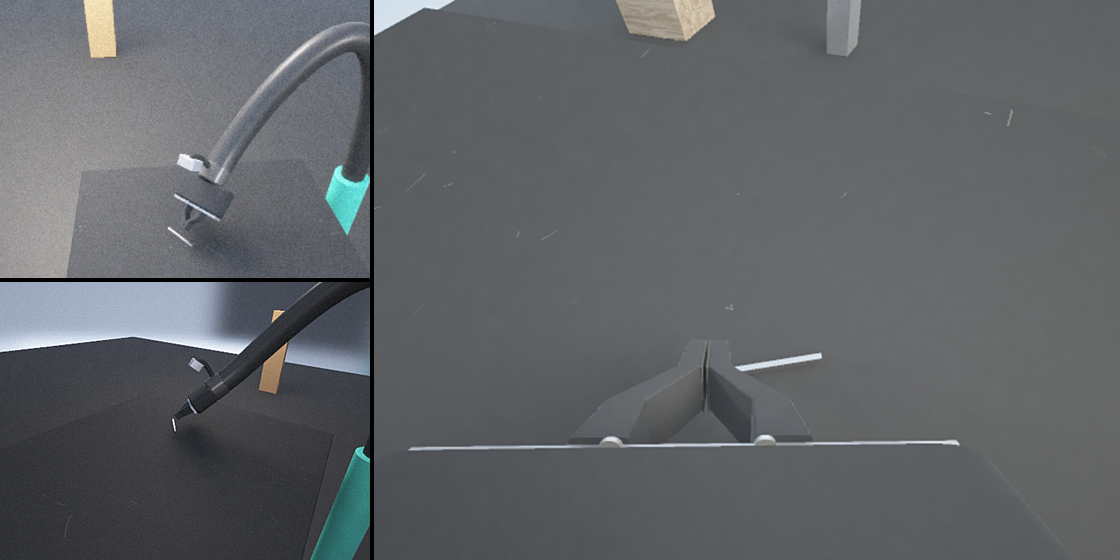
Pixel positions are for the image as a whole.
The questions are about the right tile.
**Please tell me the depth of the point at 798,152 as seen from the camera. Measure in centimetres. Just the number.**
23

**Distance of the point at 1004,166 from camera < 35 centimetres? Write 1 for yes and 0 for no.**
1

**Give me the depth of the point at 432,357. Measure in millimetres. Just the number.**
200

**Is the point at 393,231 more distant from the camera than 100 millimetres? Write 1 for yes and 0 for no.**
1

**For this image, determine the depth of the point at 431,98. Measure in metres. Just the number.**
0.40

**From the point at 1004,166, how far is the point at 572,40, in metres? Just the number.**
0.48

